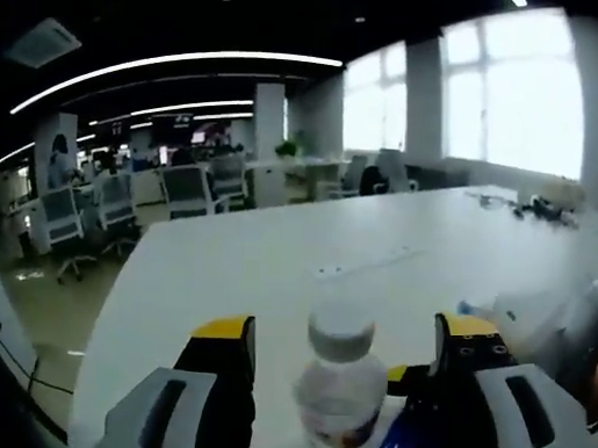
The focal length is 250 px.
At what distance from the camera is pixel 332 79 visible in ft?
15.030

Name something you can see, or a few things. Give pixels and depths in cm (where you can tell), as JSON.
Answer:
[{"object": "clear water bottle", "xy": [340, 391]}, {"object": "socket strip", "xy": [366, 264], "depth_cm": 52.5}, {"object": "white table", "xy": [290, 251], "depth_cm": 61.0}]

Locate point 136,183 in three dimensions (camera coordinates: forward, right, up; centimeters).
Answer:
(396.5, -318.6, 70.8)

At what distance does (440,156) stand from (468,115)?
63.7 centimetres

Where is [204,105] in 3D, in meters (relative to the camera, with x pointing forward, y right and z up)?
(5.404, -2.491, 2.924)

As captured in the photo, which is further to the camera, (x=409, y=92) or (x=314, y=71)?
(x=314, y=71)

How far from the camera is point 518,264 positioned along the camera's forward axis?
42.2 centimetres

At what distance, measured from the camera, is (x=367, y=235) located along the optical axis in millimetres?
687

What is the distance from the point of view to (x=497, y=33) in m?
1.329

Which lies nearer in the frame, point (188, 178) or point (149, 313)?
point (149, 313)

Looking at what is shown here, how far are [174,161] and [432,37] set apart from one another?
11.222ft

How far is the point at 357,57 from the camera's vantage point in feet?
12.250

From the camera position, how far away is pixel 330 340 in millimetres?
99

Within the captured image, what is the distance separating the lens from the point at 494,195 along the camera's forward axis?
1.140 metres

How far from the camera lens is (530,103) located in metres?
1.319

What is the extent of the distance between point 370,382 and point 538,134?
2605 millimetres

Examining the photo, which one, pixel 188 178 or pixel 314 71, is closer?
pixel 188 178

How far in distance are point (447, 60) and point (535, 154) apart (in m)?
1.596
